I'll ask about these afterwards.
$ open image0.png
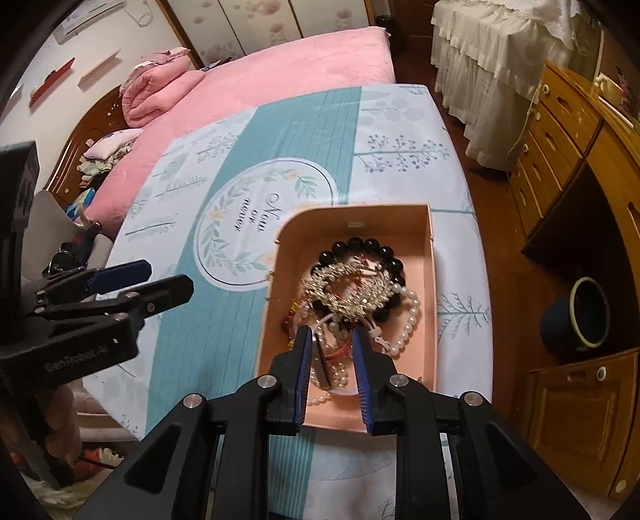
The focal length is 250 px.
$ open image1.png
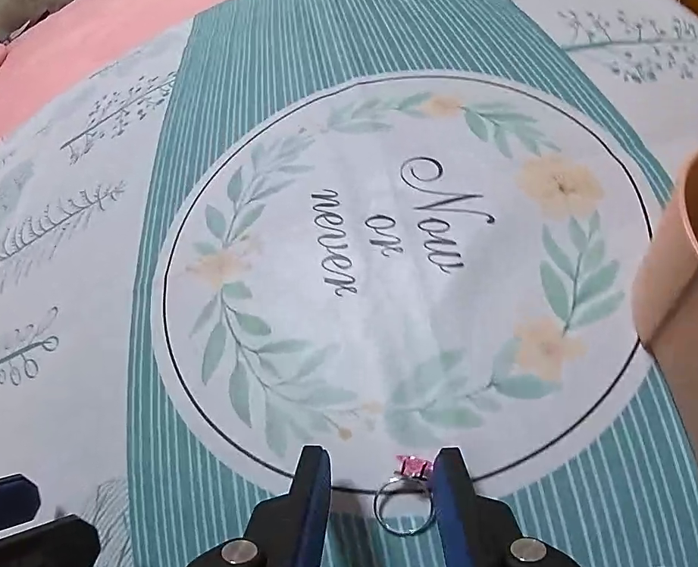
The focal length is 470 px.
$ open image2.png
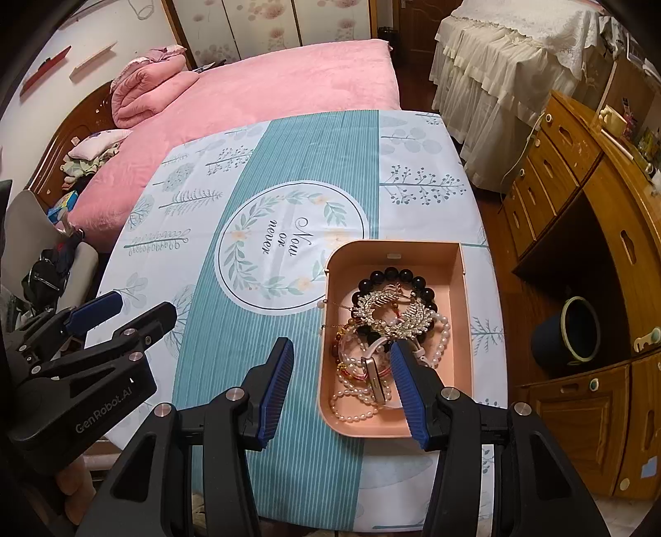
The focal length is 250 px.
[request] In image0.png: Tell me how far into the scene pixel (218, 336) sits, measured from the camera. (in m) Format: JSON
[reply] {"value_m": 0.240}
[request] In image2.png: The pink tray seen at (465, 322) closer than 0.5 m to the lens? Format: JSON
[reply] {"value": true}
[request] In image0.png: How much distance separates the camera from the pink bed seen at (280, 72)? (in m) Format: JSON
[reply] {"value_m": 0.846}
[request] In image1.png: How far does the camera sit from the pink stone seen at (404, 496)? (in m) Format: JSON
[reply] {"value_m": 0.121}
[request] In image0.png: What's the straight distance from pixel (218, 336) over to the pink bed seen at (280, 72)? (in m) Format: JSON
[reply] {"value_m": 1.194}
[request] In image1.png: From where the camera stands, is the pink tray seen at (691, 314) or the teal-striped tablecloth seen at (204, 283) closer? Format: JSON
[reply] {"value": "pink tray"}
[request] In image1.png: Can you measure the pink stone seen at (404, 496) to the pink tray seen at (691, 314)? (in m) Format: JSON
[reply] {"value_m": 0.094}
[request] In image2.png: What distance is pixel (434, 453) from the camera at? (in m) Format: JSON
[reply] {"value_m": 0.193}
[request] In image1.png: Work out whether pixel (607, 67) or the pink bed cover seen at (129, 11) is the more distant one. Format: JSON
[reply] {"value": "pink bed cover seen at (129, 11)"}
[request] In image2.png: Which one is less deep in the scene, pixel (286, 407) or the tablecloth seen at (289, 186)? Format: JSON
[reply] {"value": "pixel (286, 407)"}
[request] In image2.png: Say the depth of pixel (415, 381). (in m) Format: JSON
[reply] {"value_m": 0.086}
